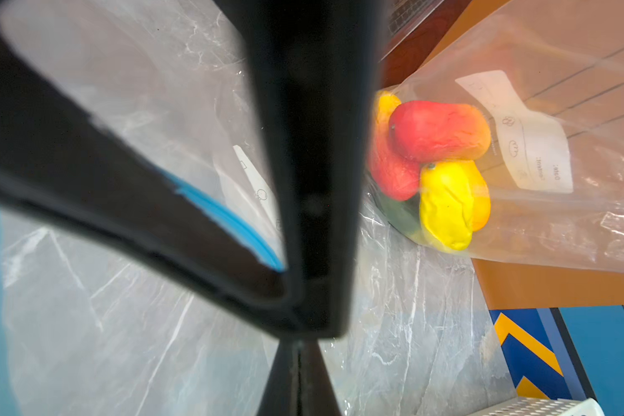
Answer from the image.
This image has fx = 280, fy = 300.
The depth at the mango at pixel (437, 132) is 26.2 cm.
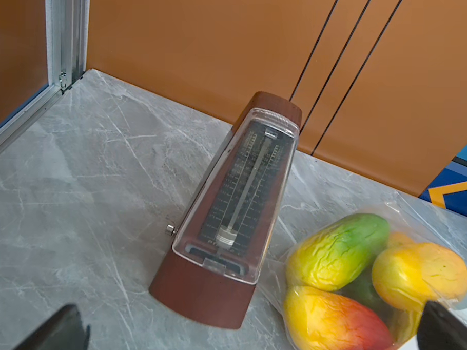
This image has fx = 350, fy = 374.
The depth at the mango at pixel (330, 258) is 33.7 cm.
